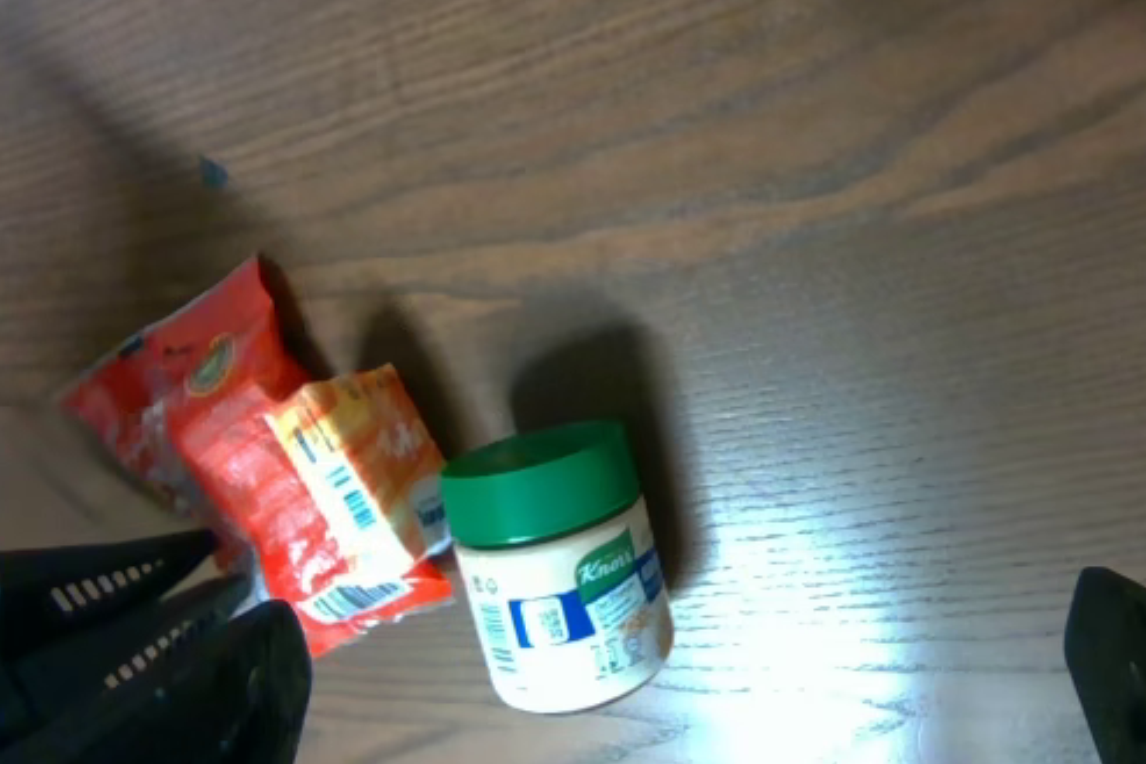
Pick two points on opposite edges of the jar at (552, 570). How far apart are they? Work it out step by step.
Real span ≈ 6.1 cm
Endpoints: (467, 592), (652, 546)
Span in pixels = √((652 - 467)² + (592 - 546)²) = 191 px
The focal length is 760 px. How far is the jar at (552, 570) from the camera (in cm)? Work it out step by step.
Depth = focal length × real span / span in pixels = 760 × 6.1 / 191 = 24.3 cm
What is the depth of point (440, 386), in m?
0.304
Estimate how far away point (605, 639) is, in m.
0.234
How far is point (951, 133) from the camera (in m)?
0.234
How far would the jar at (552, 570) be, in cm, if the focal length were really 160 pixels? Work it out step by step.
Depth = focal length × real span / span in pixels = 160 × 6.1 / 191 = 5.1 cm
